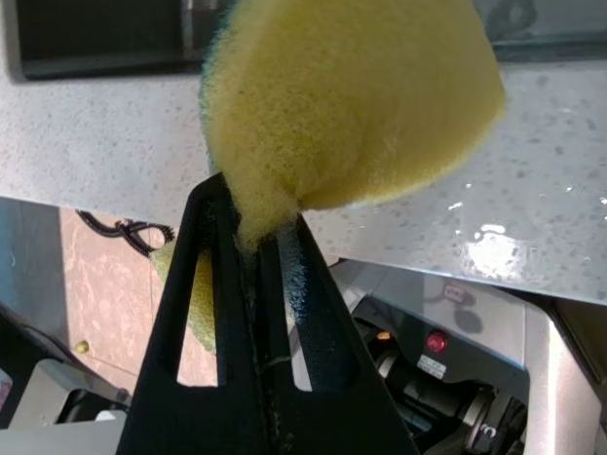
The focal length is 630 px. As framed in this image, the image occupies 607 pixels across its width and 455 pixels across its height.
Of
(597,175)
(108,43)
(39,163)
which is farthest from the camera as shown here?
(108,43)

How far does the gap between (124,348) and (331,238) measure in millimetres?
1667

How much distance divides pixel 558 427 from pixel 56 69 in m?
0.822

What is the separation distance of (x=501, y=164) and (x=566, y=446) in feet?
2.578

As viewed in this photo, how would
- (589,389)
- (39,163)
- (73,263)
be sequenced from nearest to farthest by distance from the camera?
(39,163)
(589,389)
(73,263)

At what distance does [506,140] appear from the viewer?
298 mm

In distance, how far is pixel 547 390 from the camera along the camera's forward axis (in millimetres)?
952

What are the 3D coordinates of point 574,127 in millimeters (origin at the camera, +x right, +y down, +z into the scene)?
(110, -42, 285)

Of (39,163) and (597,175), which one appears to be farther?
(39,163)

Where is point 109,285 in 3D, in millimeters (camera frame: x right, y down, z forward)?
(-598, 182, 1868)

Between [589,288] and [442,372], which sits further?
[442,372]

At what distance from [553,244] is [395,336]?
2.578ft

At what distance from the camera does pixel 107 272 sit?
1.862 m

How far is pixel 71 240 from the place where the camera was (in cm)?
192.2

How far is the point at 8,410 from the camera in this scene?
0.564 metres

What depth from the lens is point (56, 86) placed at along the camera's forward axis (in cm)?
46.2

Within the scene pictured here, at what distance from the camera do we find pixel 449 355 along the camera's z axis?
102.6 centimetres

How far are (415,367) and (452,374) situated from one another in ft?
0.247

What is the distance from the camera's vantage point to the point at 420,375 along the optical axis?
1085 mm

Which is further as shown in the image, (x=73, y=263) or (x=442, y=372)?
(x=73, y=263)

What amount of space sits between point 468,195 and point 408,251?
0.137 ft

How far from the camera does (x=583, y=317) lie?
1167 mm

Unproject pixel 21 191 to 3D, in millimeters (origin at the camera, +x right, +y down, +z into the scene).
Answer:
(-243, -31, 511)
